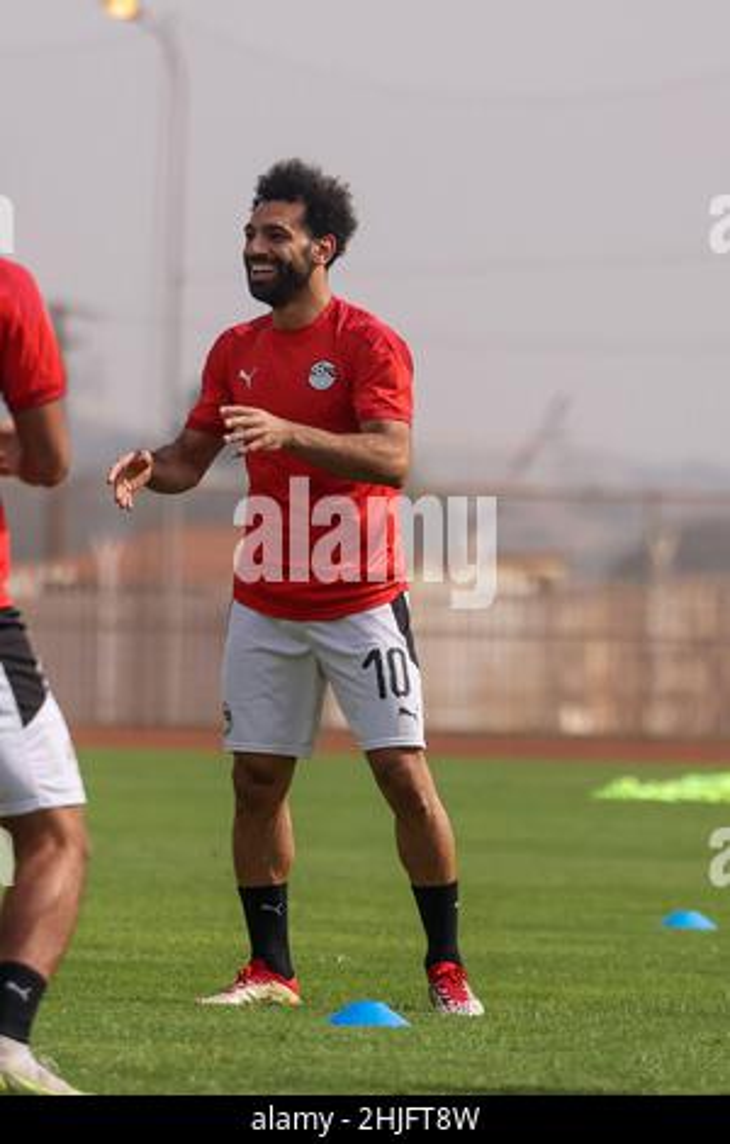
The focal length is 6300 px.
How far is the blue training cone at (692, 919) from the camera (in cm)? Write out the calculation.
Endpoints: (662, 922), (717, 927)
Real size ≈ 24.9 cm
Size in pixels = √((717 - 662)² + (927 - 922)²) = 55 px
Depth = focal length × real size / size in pixels = 6300 × 24.9 / 55 = 2852.2 cm
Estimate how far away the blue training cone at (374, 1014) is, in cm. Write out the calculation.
Endpoints: (329, 1019), (407, 1021)
Real size ≈ 23.3 cm
Size in pixels = √((407 - 329)² + (1021 - 1019)²) = 78 px
Depth = focal length × real size / size in pixels = 6300 × 23.3 / 78 = 1881.9 cm
